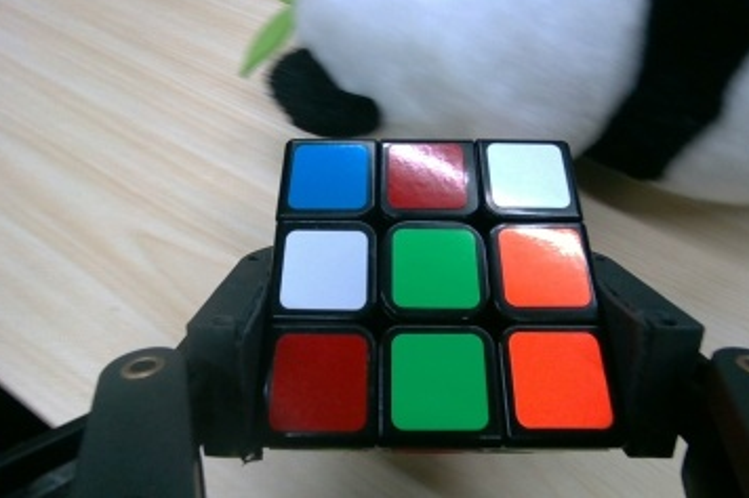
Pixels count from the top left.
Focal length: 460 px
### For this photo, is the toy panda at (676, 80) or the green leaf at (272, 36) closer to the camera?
The toy panda, by the look of it.

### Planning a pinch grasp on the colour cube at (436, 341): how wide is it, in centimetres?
The colour cube at (436, 341): about 5.2 centimetres.

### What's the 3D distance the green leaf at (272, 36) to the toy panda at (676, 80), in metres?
Just about 0.186 metres.

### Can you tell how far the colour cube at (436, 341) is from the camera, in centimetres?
Estimated at 7.0 centimetres.

